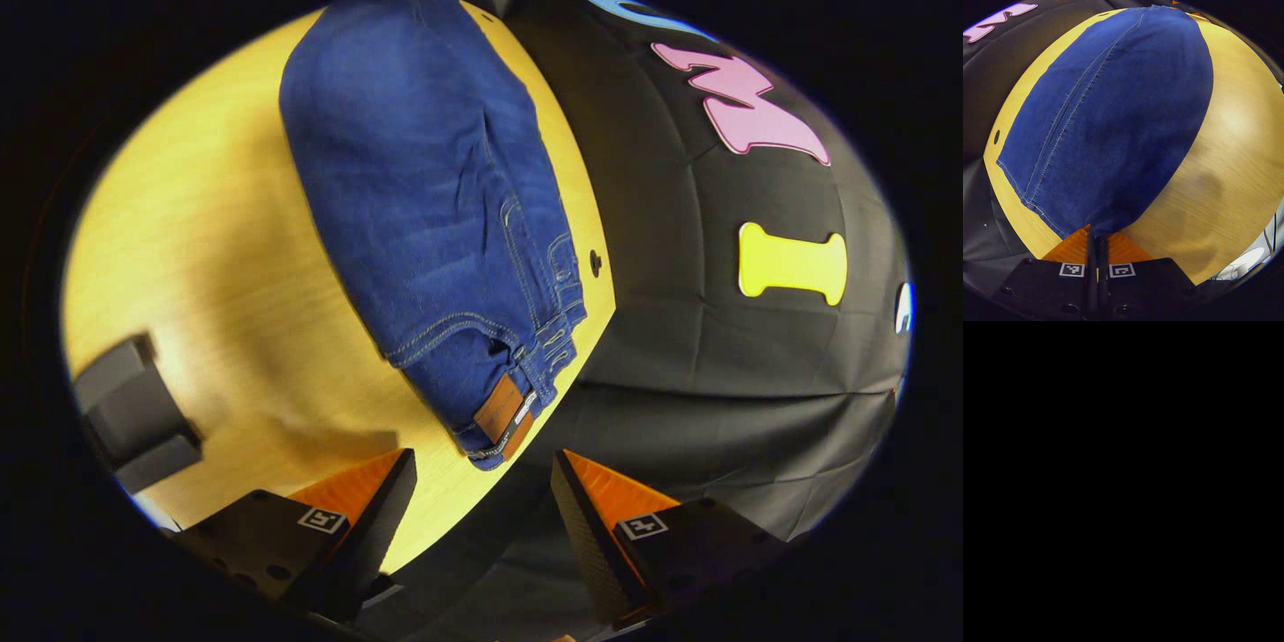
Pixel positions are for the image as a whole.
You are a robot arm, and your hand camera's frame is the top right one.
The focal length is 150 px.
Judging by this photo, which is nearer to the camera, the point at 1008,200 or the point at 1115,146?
the point at 1115,146

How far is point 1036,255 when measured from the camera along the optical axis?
175 mm

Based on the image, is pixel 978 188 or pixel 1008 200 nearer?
pixel 1008 200

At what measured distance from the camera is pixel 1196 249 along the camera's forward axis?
0.099 m

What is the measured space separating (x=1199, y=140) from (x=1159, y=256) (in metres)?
0.134

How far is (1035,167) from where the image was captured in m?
0.202

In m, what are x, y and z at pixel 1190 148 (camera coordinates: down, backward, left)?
(-0.012, -0.123, -0.063)

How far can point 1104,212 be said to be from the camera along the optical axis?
142mm

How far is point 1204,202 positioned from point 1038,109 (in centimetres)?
31.1

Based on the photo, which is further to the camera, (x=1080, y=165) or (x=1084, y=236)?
(x=1080, y=165)

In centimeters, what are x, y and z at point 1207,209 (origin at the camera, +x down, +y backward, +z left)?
(4.8, -10.6, -7.8)

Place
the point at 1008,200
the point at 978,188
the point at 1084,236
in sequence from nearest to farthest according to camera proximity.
the point at 1084,236, the point at 1008,200, the point at 978,188

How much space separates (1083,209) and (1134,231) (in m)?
0.067

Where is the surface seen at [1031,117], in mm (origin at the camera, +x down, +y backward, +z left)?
(-103, -235, 184)

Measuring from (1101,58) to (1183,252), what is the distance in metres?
0.321

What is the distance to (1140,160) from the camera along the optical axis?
0.449 ft

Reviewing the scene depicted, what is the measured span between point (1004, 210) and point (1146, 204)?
14.24 inches

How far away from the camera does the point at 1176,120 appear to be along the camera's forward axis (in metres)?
0.127

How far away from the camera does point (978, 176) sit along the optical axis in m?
0.365

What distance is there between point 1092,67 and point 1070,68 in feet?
0.232

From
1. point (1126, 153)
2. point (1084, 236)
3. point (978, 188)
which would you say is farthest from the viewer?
point (978, 188)

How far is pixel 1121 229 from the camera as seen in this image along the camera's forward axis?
13.3 centimetres

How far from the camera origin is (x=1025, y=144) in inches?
9.00
